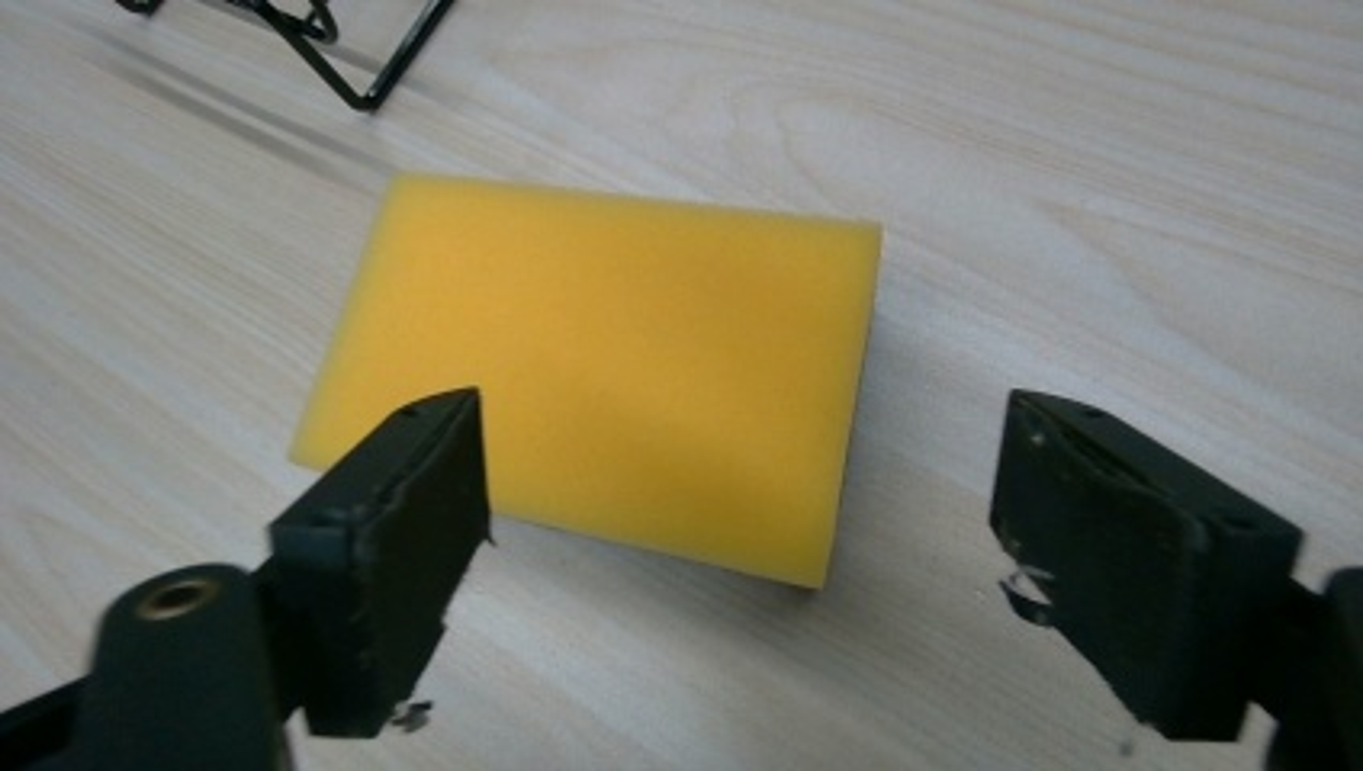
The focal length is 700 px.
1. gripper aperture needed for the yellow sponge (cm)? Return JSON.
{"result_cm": 6.5}
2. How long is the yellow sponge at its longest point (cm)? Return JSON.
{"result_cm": 10.5}
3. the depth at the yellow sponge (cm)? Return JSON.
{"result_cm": 13.5}
